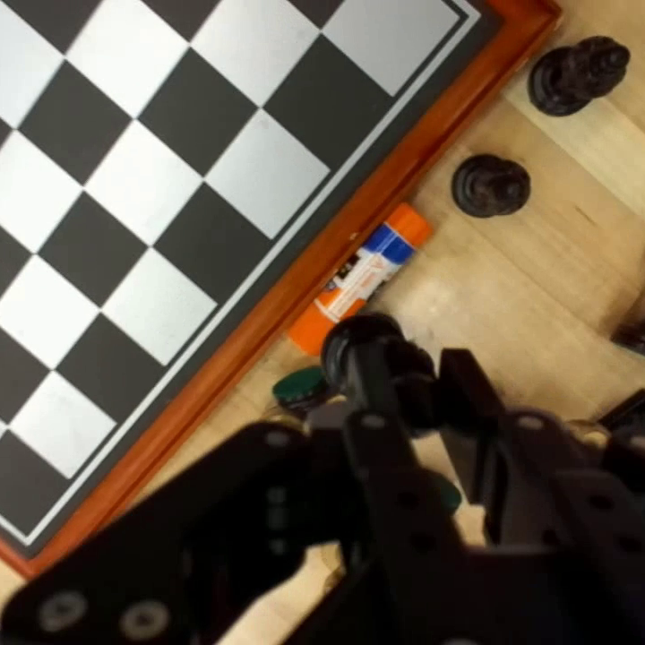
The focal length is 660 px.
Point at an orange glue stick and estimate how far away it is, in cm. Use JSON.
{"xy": [365, 279], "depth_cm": 29.3}
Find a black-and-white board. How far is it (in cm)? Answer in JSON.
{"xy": [30, 216], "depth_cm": 30.4}
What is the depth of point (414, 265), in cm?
30.8
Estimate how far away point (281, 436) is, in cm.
11.9
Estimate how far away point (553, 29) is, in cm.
27.0
